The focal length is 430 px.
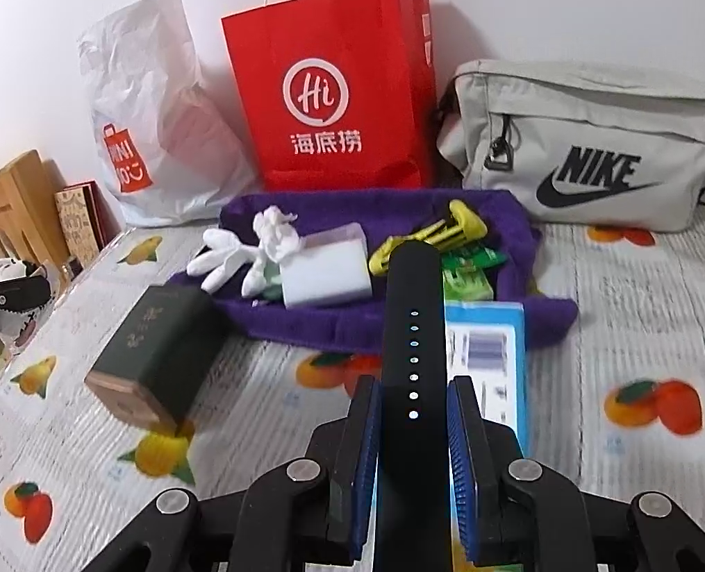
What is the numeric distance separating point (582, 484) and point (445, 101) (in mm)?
461

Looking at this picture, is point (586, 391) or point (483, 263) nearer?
point (586, 391)

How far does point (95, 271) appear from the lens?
0.563 m

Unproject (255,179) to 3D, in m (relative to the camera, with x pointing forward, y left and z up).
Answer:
(0.596, 0.143, 0.152)

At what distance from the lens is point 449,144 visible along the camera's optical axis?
1.573ft

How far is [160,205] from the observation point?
0.558 m

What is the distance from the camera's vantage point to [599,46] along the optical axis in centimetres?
42.1

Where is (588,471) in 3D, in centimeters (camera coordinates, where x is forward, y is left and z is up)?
(23.3, -15.2, -12.5)

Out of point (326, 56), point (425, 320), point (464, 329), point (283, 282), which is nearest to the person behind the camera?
point (425, 320)

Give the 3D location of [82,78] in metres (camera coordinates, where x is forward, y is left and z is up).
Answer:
(0.457, 0.388, 0.280)

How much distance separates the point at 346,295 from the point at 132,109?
0.373 metres

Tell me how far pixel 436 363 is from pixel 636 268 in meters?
0.360

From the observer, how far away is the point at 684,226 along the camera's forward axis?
1.301 ft

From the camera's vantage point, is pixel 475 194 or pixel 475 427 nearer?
pixel 475 427

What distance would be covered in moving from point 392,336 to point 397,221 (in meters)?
0.368

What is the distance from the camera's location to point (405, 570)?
87 millimetres

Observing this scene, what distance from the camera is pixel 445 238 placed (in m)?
0.356

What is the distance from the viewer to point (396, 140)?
472mm

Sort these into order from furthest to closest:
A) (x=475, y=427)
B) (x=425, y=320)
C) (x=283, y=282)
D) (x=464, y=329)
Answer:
(x=283, y=282) → (x=464, y=329) → (x=425, y=320) → (x=475, y=427)

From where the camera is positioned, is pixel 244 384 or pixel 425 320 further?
pixel 244 384

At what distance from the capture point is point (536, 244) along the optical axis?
42.4 cm

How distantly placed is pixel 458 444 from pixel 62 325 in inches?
22.36

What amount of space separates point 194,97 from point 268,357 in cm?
37.4
